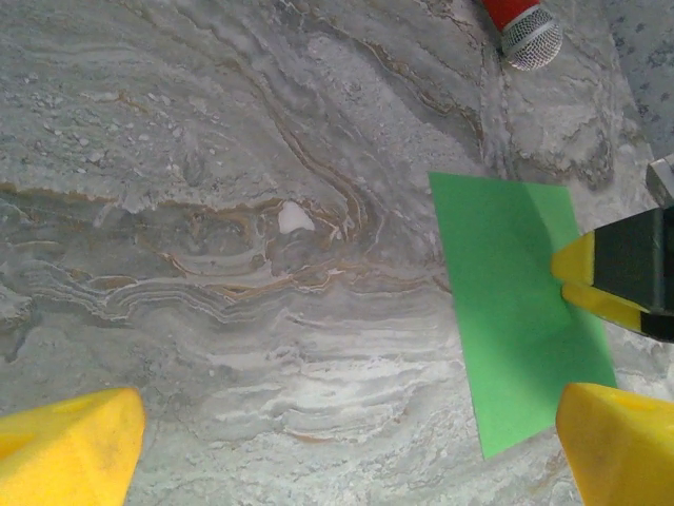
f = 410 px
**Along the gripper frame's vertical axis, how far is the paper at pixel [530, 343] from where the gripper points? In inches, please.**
Go 5in down.

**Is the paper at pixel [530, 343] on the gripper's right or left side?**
Right, that's it.

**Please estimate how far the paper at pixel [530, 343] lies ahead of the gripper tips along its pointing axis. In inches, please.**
Approx. 8in.

